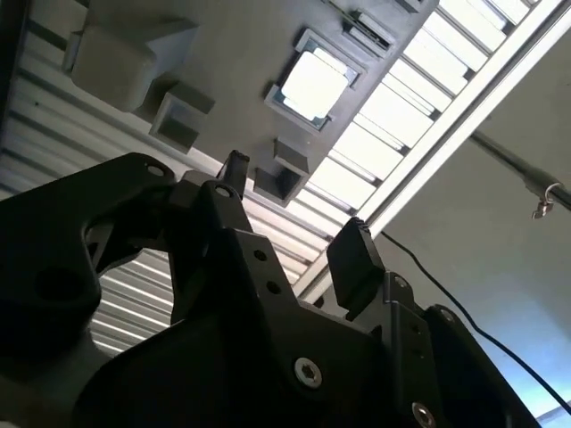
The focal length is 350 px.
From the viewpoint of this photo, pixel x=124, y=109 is 16.3 cm away.
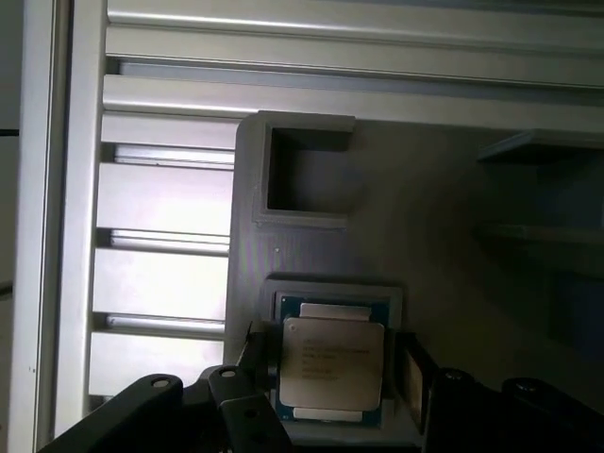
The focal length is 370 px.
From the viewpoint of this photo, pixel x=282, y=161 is 16.3 cm away.
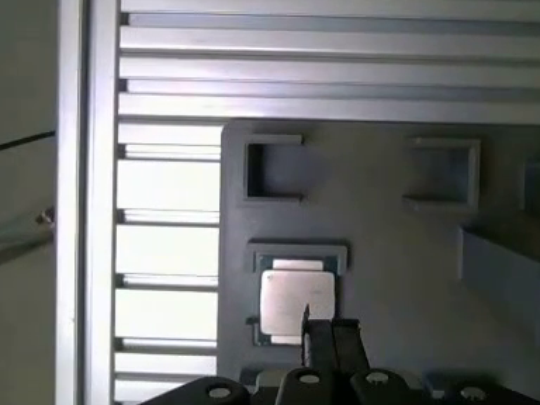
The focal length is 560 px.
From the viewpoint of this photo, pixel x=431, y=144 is 28.7 cm away.
